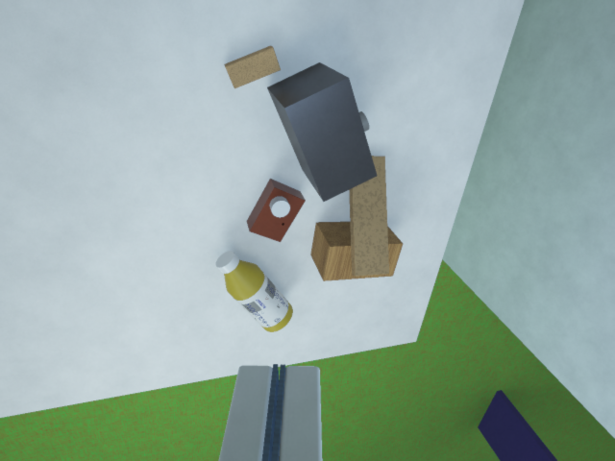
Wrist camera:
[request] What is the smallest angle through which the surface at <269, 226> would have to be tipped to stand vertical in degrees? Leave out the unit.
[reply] 90
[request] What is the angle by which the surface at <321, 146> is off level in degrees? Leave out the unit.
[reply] 0
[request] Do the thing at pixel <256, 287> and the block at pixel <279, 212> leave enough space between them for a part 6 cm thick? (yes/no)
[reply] No
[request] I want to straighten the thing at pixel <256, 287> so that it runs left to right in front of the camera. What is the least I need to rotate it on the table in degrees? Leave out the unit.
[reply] 62
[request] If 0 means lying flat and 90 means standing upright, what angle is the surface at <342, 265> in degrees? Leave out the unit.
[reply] 0
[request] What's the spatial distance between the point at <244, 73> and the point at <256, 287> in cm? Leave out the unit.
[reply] 28
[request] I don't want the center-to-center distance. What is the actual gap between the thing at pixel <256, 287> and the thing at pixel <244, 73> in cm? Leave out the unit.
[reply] 22
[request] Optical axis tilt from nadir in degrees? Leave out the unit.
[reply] 36
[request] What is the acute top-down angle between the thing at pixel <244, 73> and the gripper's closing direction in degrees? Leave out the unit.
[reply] 18
